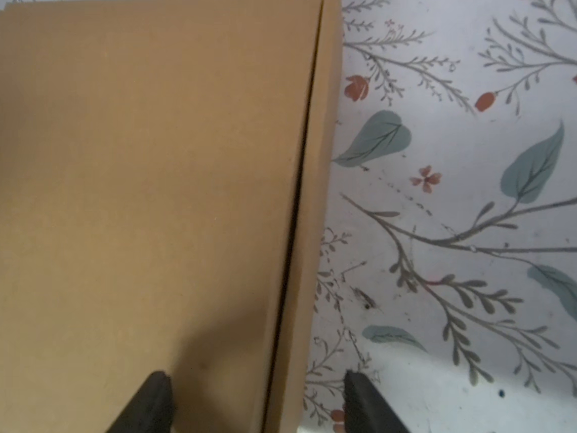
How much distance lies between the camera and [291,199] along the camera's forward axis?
10.5 cm

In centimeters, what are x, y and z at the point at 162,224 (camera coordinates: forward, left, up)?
(10.8, 4.2, -0.2)

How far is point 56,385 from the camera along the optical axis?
4.04 inches

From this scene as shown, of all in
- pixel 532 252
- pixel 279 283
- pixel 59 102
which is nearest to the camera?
pixel 279 283

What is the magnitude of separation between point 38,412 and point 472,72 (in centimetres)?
20.2

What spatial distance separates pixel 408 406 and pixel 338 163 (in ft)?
0.332

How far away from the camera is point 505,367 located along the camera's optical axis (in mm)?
144

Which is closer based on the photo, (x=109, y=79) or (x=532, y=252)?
(x=109, y=79)

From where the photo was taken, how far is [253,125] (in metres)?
0.110

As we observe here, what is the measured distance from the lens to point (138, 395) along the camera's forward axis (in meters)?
0.081

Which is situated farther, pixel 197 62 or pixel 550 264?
pixel 550 264

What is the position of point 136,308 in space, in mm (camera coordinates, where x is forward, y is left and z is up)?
(104, 48, -27)

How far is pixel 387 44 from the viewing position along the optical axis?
16.0 cm

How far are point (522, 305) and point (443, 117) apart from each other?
0.255 ft

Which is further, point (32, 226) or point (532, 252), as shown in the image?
point (532, 252)

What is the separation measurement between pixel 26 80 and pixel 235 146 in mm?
96

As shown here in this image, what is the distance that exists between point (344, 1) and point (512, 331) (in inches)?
6.08

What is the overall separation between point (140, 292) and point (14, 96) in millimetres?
96

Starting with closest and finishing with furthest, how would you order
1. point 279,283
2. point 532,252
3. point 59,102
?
1. point 279,283
2. point 59,102
3. point 532,252

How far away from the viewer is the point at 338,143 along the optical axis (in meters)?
0.162

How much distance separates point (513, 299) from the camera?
0.476 ft

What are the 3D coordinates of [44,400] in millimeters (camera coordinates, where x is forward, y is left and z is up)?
(102, 77, -54)

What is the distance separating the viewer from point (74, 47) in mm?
127
